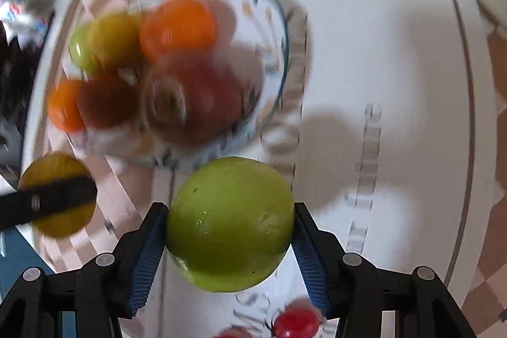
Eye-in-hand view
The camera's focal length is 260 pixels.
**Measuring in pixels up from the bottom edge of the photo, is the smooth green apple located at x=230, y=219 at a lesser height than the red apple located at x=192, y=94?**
yes

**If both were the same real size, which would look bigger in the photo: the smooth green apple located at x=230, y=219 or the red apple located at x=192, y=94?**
the smooth green apple

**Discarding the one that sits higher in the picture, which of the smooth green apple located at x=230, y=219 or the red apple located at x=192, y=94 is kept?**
the smooth green apple

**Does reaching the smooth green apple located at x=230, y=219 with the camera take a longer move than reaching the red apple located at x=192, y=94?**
no

